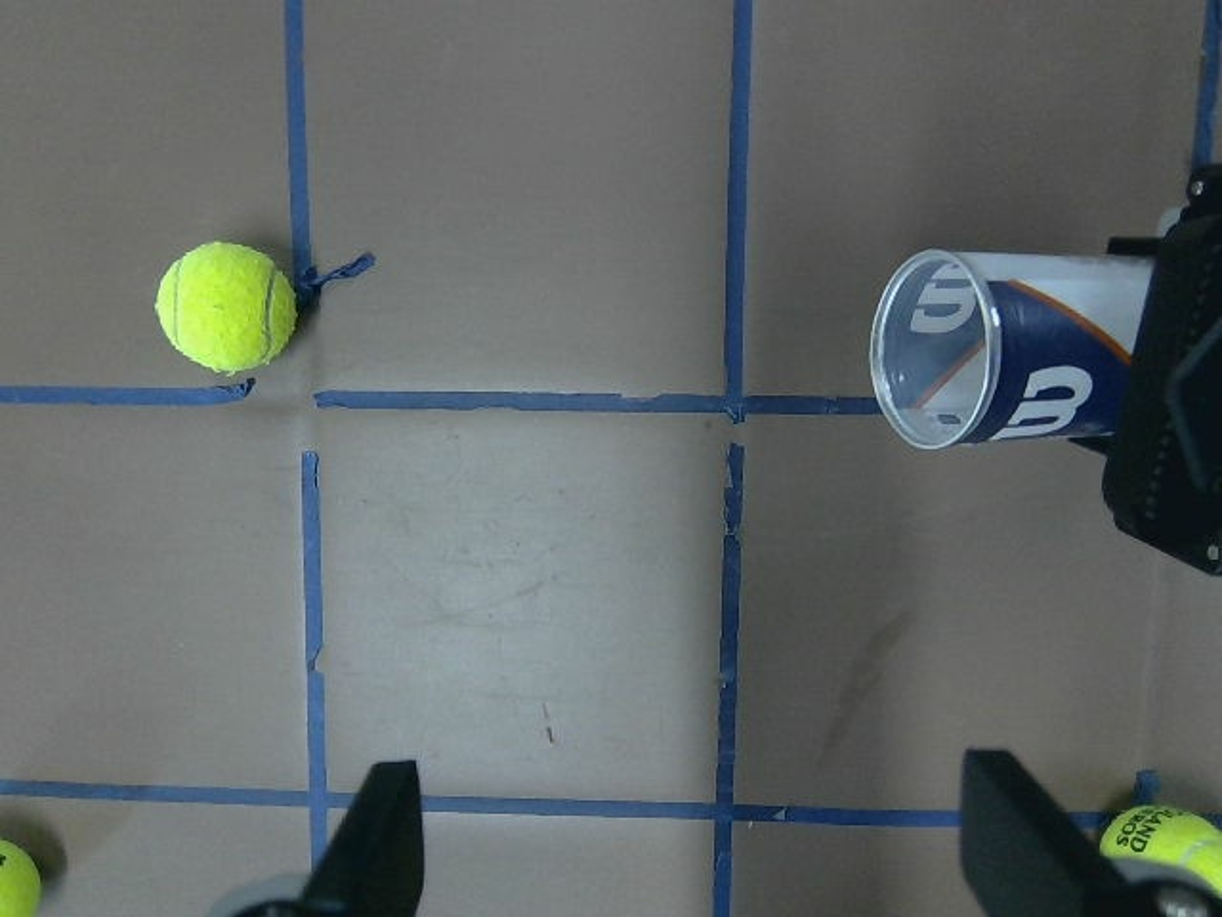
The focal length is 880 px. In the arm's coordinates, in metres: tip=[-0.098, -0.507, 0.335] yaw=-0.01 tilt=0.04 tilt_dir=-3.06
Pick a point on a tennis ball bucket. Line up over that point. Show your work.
Tennis ball bucket: at (995, 344)
Going straight down, the gripper lands at: (664, 497)
Offset right in the picture: about 0.114 m
Offset up in the picture: about 0.080 m
Picture right, in the arm's axes = (cos(yaw), sin(yaw)) = (cos(-0.01), sin(-0.01)) = (1.000, -0.010)
Picture up, in the arm's axes = (-sin(yaw), cos(yaw)) = (0.010, 1.000)
Move = offset right * picture right + offset up * picture up = 0.114 * (1.000, -0.010) + 0.080 * (0.010, 1.000) = (0.115, 0.079) m
Goal = tip + move = (-0.098, -0.507) + (0.115, 0.079) = (0.017, -0.428) m
Length of the move = sqrt(0.115^2 + 0.079^2) = 0.140 m
Lined up already (within 0.02 m)? 0.140 >= 0.02, so no
